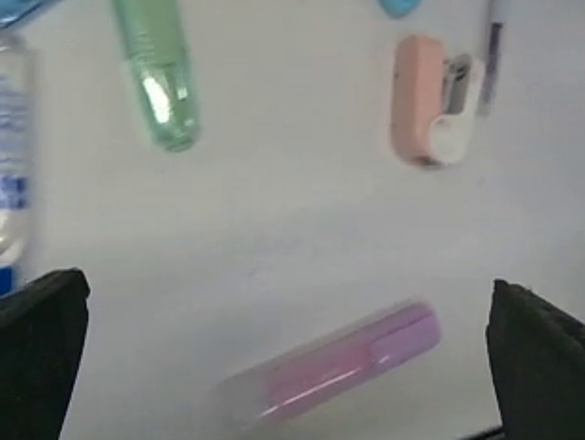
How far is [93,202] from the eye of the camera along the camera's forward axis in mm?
317

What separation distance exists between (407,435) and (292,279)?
0.348ft

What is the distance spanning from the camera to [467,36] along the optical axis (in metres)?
0.408

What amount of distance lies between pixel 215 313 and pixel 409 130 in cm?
13.1

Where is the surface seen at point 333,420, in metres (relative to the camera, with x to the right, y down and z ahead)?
(0.021, 0.099, 0.365)

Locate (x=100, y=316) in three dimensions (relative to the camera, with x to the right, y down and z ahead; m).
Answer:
(-0.082, 0.041, 0.317)

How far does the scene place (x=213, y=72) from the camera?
1.124 ft

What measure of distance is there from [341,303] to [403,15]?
154 millimetres

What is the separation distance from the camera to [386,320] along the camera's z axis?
37.7cm

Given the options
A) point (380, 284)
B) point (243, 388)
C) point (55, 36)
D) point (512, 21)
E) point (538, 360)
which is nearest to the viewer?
point (538, 360)

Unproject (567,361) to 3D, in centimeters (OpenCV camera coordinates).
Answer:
(3.8, 2.0, 10.1)

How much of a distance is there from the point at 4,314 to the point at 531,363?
0.084 meters

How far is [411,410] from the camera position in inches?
15.16

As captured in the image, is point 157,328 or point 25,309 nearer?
point 25,309

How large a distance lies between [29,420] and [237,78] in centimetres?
24.6

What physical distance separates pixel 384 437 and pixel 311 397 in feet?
0.175

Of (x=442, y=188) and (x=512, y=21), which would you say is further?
(x=512, y=21)

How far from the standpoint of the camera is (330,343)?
0.365 metres

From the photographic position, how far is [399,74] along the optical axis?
14.97 inches

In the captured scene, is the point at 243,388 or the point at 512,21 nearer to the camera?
the point at 243,388

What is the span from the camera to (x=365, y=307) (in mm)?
374

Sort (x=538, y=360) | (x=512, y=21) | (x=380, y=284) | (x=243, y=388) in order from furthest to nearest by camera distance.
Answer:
(x=512, y=21) > (x=380, y=284) > (x=243, y=388) > (x=538, y=360)

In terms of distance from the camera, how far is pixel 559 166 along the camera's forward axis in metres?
0.436
